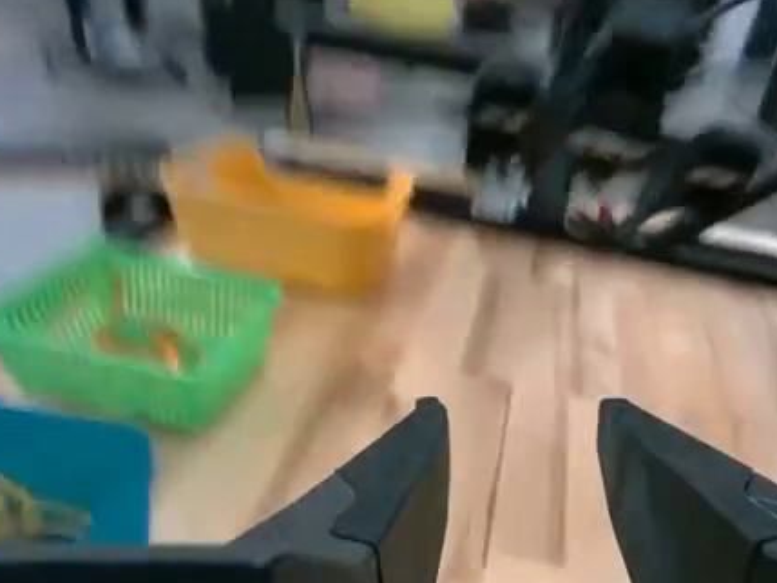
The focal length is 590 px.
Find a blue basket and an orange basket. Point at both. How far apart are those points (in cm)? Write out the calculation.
Blue basket: at (75, 458), depth ~ 28.1 cm
Orange basket: at (292, 225), depth ~ 47.6 cm
Offset across the image ~ 15.2 cm
Depth offset = 47.6 - 28.1 = 19.5 cm
Straight-line distance = sqrt(offset across the image**2 + depth offset**2) = sqrt(15.2**2 + 19.5**2) = 24.7 cm
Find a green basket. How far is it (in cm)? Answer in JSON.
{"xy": [160, 294], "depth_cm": 42.7}
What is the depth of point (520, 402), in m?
0.438
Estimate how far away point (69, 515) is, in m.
0.291
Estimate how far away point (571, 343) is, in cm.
51.8
